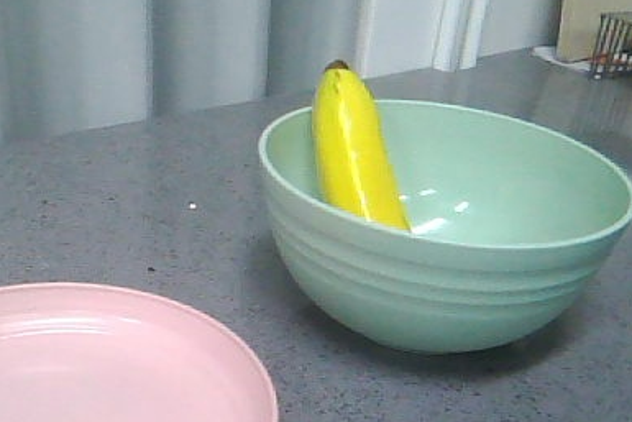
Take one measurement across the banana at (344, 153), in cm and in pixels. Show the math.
True span ~ 3.9 cm
Edge pixels: (317, 161), (383, 142)
Span in the image = sqrt((383 - 317)**2 + (161 - 142)**2) = 69 px
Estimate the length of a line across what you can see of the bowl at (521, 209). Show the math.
True span ~ 16.7 cm
Edge pixels: (271, 226), (624, 226)
Span in the image = 624 - 271 = 353 px
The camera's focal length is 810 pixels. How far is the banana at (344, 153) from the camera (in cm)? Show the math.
Depth = focal length * true span / span in the image = 810 * 3.9 / 69 = 45.8 cm
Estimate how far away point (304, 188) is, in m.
0.465
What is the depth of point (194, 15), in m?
0.736
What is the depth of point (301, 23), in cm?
81.9
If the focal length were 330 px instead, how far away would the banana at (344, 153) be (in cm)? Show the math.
Depth = focal length * true span / span in the image = 330 * 3.9 / 69 = 18.7 cm
